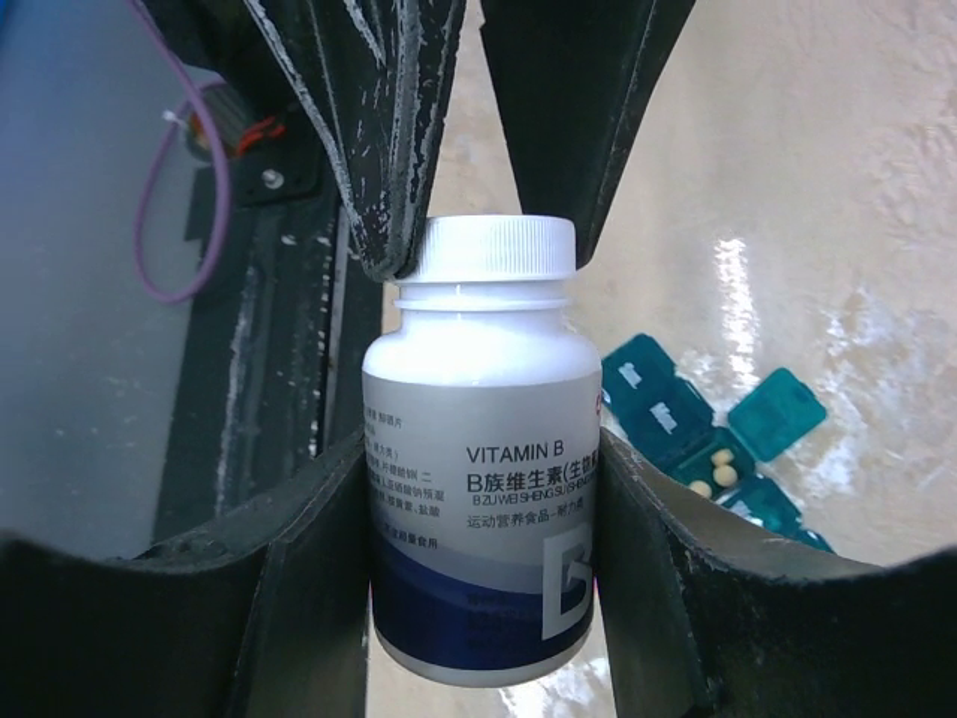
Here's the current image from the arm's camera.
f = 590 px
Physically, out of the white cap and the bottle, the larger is the bottle.
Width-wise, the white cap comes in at 0.5 inches.
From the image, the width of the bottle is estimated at 1.8 inches.
